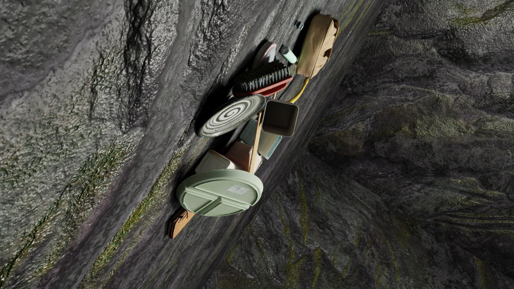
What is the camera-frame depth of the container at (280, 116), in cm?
103.5
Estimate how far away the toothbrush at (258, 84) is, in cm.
91.0
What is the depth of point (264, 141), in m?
1.157
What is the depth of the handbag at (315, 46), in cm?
119.6
